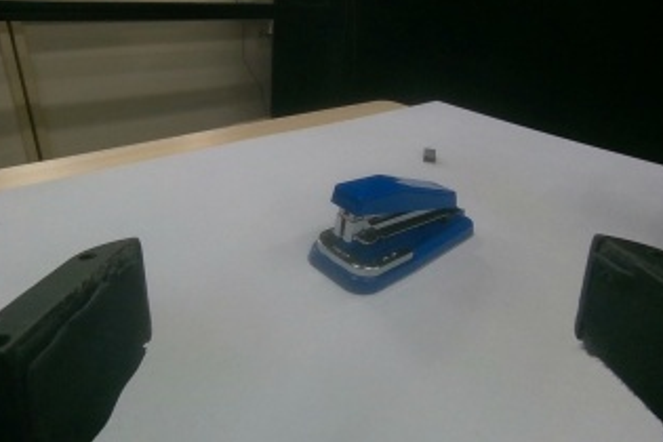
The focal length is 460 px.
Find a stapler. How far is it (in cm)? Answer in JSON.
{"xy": [400, 224], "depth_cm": 31.0}
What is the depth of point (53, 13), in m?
1.158
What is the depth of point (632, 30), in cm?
76.6
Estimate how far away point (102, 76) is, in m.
1.443
